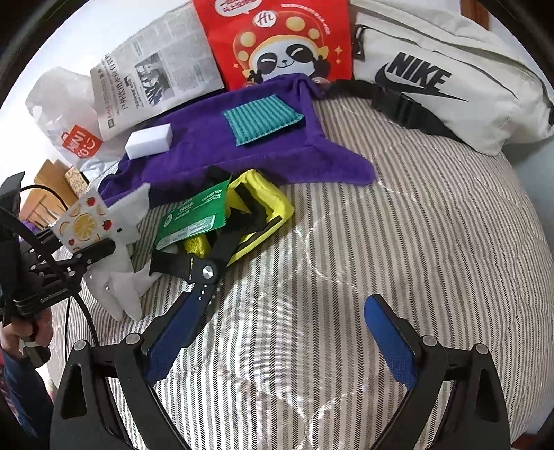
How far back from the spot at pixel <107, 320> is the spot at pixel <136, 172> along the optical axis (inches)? 4.4 inches
